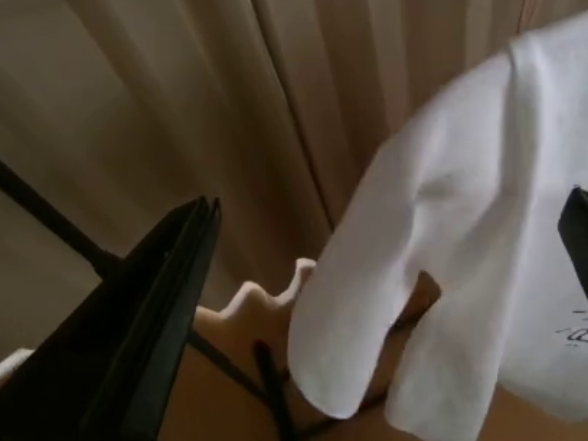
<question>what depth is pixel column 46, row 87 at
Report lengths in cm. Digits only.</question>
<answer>86.3</answer>
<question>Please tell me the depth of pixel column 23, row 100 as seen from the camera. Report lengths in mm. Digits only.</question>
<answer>868</answer>
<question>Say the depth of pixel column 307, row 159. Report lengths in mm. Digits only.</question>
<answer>1151</answer>
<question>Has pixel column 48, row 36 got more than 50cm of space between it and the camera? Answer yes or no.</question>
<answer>Yes</answer>
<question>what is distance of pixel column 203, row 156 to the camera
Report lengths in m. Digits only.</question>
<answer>1.064</answer>
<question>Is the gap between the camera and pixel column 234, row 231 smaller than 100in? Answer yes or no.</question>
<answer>Yes</answer>
